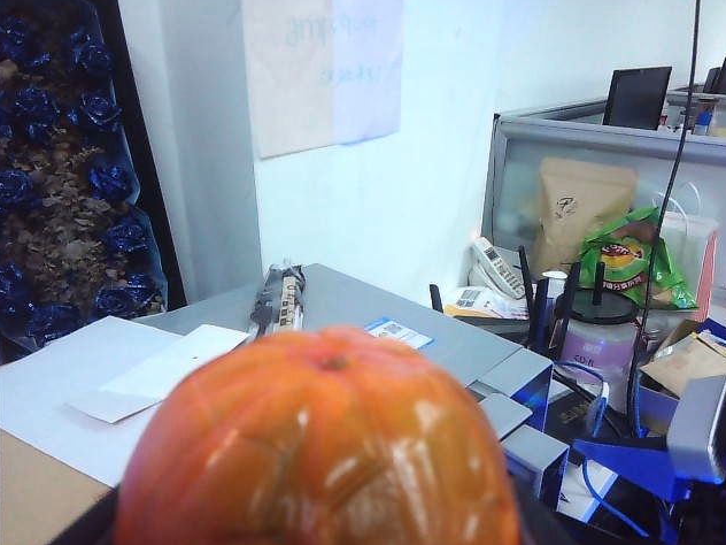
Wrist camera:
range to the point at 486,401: 15.7 in.
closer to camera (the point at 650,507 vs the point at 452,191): The point at 650,507.
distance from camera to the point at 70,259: 23.6 in.
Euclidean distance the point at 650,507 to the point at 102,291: 31.1 in.
